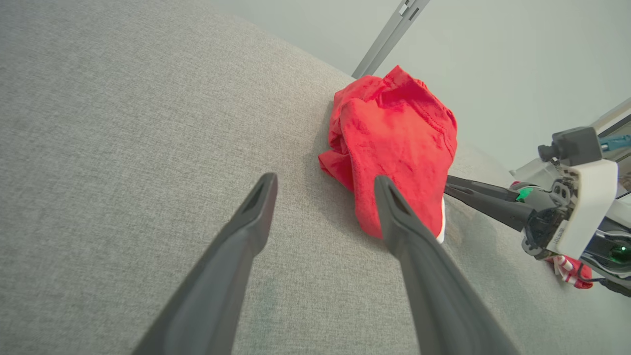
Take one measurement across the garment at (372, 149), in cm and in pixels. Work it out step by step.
Actual span ~ 10.9 cm
Endpoints: (329, 143), (452, 161)
Span in the image = sqrt((452 - 329)**2 + (161 - 143)**2) = 124 px
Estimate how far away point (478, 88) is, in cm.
78.5
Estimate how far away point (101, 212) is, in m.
0.129
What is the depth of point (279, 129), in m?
0.231
